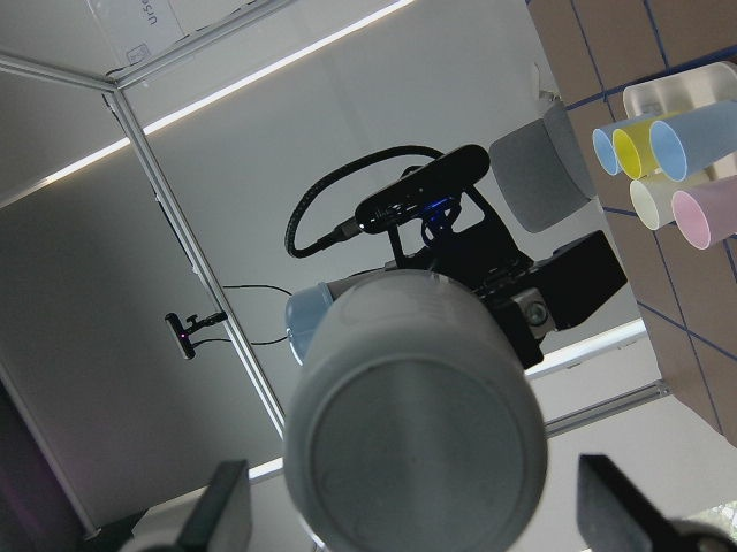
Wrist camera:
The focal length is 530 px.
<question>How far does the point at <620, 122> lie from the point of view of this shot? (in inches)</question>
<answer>Approx. 30.3 in.</answer>
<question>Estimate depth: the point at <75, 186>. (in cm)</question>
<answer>Approx. 241.0 cm.</answer>
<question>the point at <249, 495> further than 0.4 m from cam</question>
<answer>Nope.</answer>
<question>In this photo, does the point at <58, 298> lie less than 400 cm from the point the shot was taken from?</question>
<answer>Yep.</answer>
